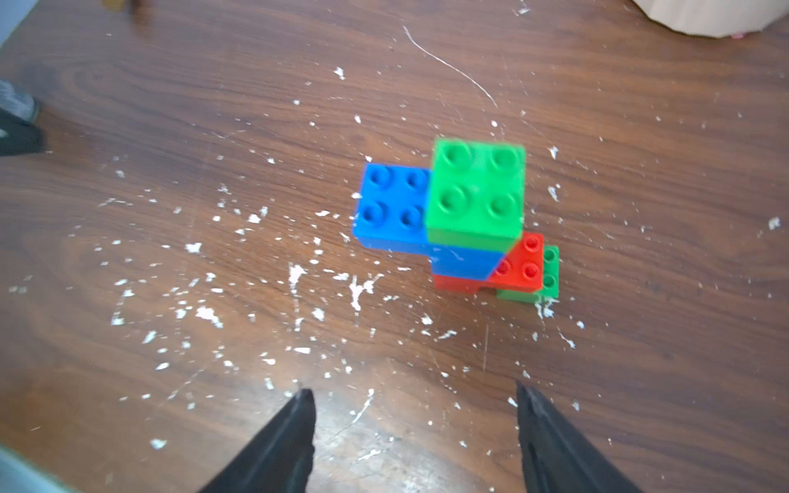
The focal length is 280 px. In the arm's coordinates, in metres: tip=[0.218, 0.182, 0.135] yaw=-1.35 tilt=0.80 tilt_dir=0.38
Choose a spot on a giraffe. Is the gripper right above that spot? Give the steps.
Giraffe: pixel (469, 222)
Where the gripper would land: (433, 374)
Gap right in the picture: about 0.022 m
Gap up in the picture: about 0.056 m
Picture right, in the arm's axes = (cos(yaw), sin(yaw)) = (cos(-1.35), sin(-1.35)) = (0.219, -0.976)
Picture up, in the arm's axes = (-sin(yaw), cos(yaw)) = (0.976, 0.219)
Move = gap right * picture right + gap up * picture up = 0.022 * (0.219, -0.976) + 0.056 * (0.976, 0.219) = (0.059, -0.009) m
Goal = tip + move = (0.218, 0.182) + (0.059, -0.009) = (0.277, 0.173) m
Length of the move = sqrt(0.059^2 + (-0.009)^2) = 0.060 m
Lined up (within 0.02 m)? 0.060 >= 0.02, so no
